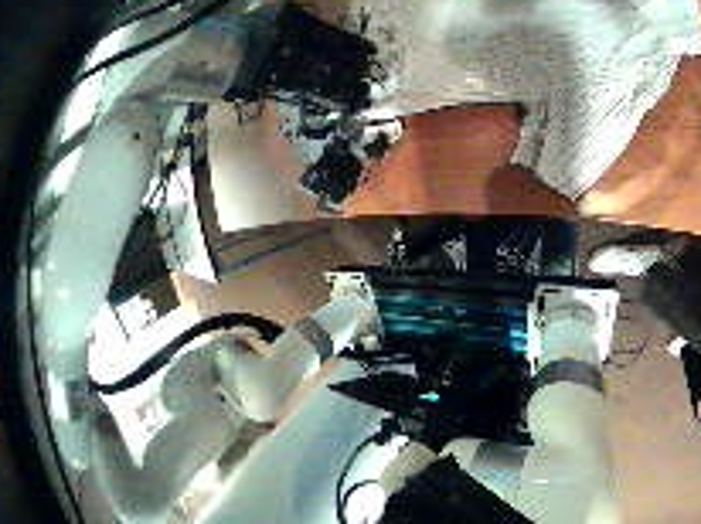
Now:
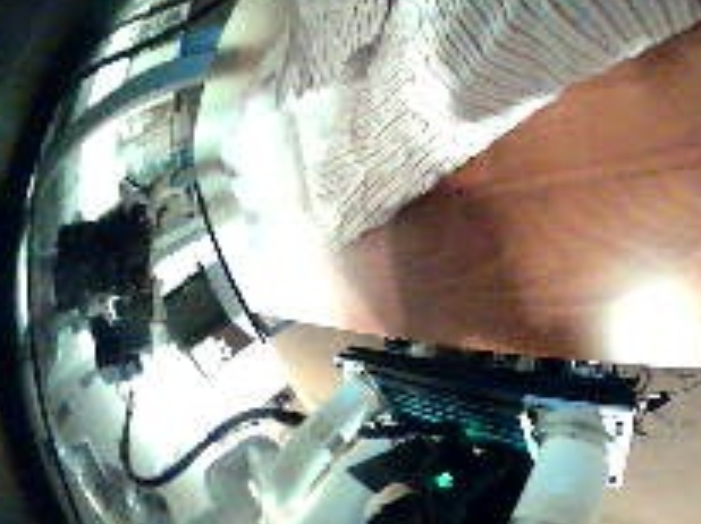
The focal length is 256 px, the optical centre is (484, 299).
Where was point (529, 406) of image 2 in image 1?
[538, 292]
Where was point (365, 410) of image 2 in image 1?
[356, 324]
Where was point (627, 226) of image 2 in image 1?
[637, 144]
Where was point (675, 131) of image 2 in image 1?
[662, 110]
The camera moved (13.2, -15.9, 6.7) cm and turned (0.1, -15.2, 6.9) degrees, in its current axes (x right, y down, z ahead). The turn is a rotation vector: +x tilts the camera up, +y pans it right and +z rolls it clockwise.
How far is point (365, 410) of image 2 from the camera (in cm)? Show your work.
Match in image 1: (356, 324)
Lens distortion: too large to triangulate
Depth by eye ≈ 48.8 cm
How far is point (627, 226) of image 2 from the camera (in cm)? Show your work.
Match in image 1: (637, 144)
Lens distortion: too large to triangulate
Depth by eye ≈ 11.6 cm
